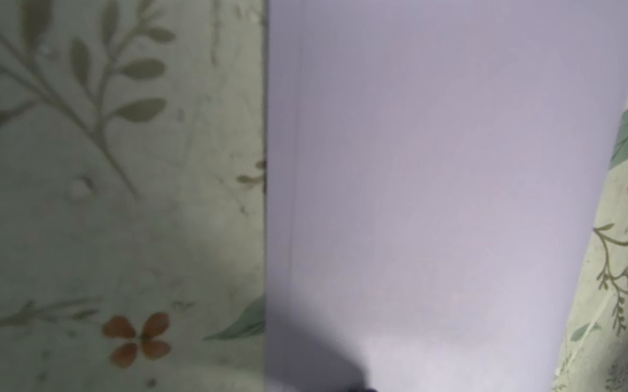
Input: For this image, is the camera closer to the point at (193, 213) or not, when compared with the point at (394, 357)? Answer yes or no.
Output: Yes.
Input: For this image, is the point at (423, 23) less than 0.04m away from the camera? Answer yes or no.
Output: No.
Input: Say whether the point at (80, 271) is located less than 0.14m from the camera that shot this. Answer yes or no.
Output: Yes.
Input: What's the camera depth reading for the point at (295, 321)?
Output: ~0.077m.
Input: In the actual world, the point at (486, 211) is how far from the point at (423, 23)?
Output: ~0.050m.
